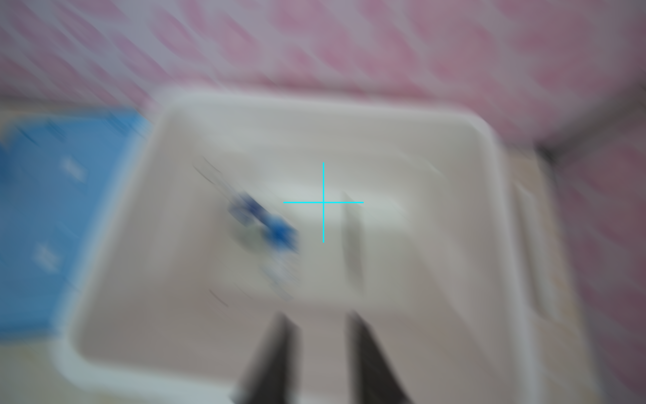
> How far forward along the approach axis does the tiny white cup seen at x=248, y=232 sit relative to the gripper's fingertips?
0.210 meters along the approach axis.
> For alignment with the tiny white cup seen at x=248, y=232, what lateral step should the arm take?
Around 0.100 meters to the left.
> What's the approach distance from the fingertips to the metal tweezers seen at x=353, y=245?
That'd be 0.215 meters.
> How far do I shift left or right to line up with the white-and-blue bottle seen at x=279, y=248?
Close to 0.054 meters to the left.
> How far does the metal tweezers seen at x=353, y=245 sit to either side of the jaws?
Close to 0.052 meters to the right.
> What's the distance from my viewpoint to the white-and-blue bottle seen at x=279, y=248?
It's roughly 0.308 meters from the lens.
